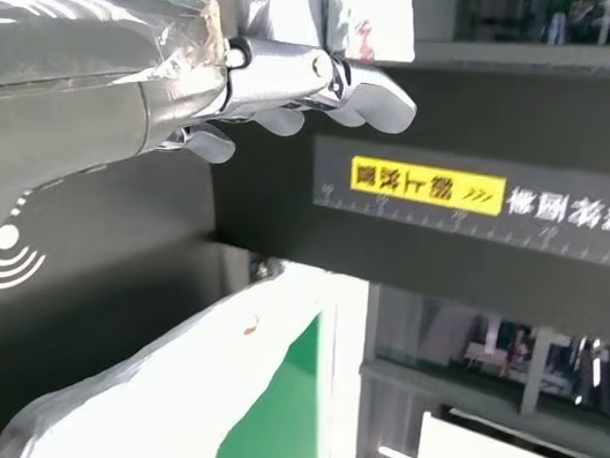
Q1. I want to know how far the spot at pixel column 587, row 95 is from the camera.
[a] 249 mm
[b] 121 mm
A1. a

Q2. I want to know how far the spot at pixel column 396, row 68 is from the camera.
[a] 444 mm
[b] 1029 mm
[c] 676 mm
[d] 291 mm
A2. d

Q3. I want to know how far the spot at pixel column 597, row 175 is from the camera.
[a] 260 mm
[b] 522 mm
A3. a

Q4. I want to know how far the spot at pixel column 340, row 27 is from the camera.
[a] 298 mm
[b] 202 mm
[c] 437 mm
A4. c

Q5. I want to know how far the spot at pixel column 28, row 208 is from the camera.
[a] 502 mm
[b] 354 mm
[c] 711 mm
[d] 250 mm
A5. d

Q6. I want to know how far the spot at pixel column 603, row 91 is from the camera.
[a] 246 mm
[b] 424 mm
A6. a

